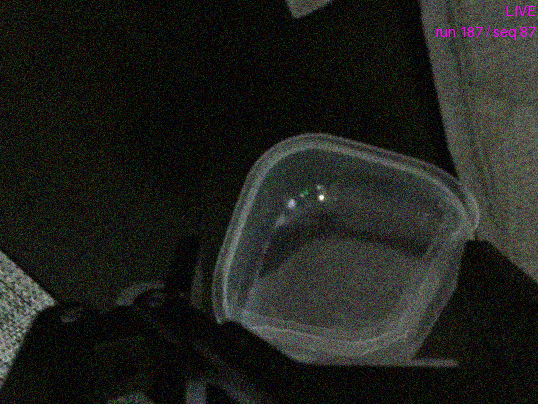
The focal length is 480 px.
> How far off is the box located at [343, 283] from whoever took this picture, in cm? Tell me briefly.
Looks like 19.7 cm.
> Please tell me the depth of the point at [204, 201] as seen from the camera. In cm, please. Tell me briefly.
Looks like 17.9 cm.
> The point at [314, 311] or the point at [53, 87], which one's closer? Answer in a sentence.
It looks like the point at [53, 87] is nearer.
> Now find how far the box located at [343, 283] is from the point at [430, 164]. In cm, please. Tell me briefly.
~5.8 cm
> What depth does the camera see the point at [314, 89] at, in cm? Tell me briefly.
Roughly 16.6 cm from the viewpoint.
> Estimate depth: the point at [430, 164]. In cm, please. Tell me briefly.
Maybe 18.3 cm.
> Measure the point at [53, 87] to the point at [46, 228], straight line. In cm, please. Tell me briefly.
Roughly 5.4 cm in a straight line.
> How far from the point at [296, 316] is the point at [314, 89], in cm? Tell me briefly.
About 9.3 cm.
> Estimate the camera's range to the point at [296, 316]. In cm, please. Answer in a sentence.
It's about 20.0 cm away.
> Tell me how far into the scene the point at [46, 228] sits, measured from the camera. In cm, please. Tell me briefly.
Somewhere near 17.4 cm.
